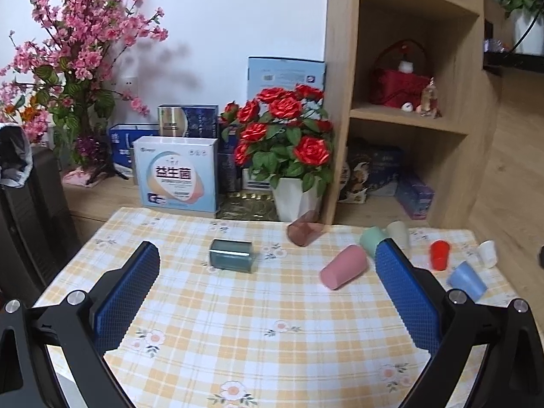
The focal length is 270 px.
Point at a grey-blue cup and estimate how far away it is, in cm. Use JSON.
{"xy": [231, 255], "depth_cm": 55.9}
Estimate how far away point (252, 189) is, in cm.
103.3
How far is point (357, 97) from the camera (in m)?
0.927
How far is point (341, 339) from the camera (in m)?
0.407
